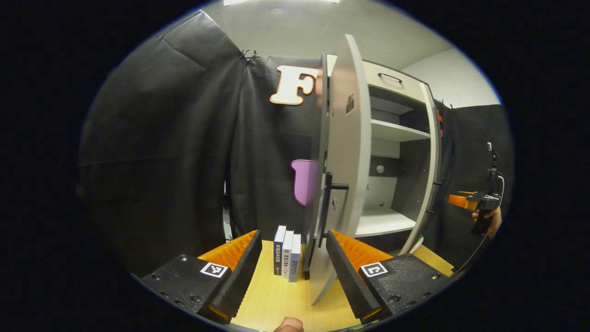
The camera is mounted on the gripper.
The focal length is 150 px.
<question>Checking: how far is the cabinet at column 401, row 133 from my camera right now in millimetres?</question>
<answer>486 mm.</answer>
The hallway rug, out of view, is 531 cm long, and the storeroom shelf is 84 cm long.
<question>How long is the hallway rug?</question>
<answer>531 cm</answer>
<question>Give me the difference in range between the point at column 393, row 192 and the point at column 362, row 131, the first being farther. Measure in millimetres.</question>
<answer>525 mm.</answer>
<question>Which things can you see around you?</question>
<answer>An open cabinet, books, two decorative letters, black curtains and gripper jaws</answer>
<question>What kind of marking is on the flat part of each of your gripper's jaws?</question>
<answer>Each one has a square black-and-white marker on it.</answer>
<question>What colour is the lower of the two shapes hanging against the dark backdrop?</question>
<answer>The lower shape is purple.</answer>
